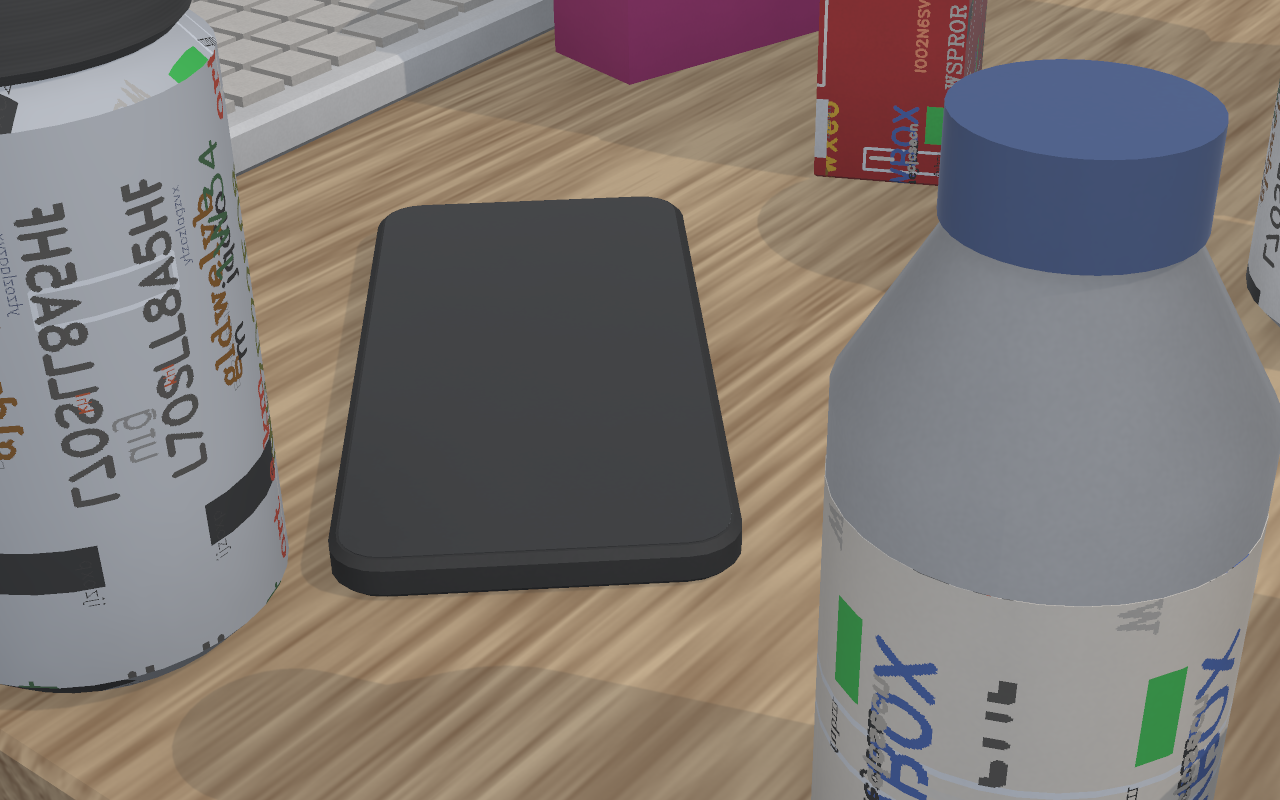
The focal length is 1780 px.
how far away is the bottle at (1047,463) from the camera in this shot
[millimeters]
188
how far away is the phone at (533,405) from the camera in this shot
[millimeters]
355
how far away is the surface at (294,510) from the camera in this shot
[millimeters]
339
how far away is the surface at (683,520) from the camera in this shot
[millimeters]
319
how far away is the surface at (1025,480) from the camera in this shot
[millimeters]
189
how far away is the surface at (833,475) from the camera in this shot
[millimeters]
211
From where the camera stands, is the surface at (206,608) or the surface at (363,296) closer?
surface at (206,608)
